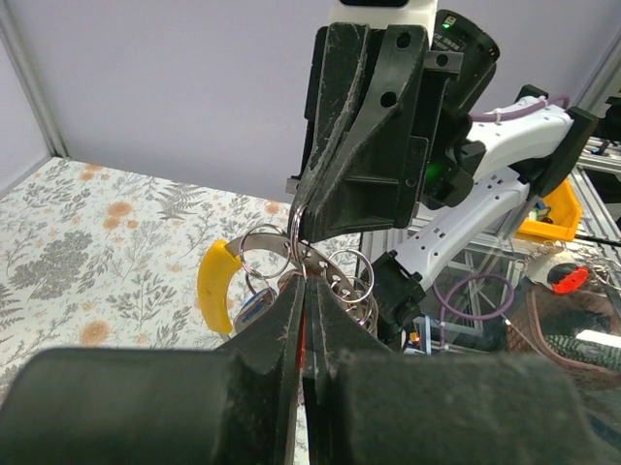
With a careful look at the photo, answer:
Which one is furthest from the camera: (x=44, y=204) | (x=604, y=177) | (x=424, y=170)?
(x=604, y=177)

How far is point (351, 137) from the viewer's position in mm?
163

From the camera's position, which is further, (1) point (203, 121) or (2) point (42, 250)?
(1) point (203, 121)

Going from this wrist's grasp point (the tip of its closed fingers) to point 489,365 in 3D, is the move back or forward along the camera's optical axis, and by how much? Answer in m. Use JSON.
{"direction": "back", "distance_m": 0.116}

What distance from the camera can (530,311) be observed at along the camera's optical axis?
2.222 ft

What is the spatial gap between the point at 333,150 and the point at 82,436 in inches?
5.71

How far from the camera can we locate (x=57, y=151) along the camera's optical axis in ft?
2.859

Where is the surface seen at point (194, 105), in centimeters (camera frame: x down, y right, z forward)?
(-26.5, -23.6, 75.1)

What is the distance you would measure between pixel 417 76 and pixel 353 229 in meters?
0.081

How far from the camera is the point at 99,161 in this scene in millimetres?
889

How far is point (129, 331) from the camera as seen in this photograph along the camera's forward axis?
1.833ft

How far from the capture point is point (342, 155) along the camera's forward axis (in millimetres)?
157

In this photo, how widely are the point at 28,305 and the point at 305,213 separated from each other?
2.034ft

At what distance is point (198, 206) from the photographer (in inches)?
30.35

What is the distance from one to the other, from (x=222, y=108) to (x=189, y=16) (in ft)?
0.537

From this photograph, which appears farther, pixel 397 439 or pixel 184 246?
pixel 184 246

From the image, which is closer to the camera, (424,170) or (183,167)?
(424,170)

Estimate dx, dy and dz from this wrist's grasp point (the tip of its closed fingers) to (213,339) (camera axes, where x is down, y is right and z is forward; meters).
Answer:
(0.135, -0.144, 0.415)

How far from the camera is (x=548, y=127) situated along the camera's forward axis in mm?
412

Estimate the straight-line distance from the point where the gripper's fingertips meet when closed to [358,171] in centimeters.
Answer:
6.3

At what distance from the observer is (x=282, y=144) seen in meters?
0.777

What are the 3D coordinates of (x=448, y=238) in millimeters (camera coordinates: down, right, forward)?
(2, 179, 496)

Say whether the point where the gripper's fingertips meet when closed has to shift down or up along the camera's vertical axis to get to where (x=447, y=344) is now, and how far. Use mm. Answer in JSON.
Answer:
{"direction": "down", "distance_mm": 154}

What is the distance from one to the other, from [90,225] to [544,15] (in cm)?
83.6

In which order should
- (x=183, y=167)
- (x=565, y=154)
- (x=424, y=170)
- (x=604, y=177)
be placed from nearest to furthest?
(x=424, y=170) < (x=565, y=154) < (x=183, y=167) < (x=604, y=177)

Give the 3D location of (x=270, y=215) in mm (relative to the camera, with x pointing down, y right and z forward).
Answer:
(-45, -88, 777)

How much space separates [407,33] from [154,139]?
759 millimetres
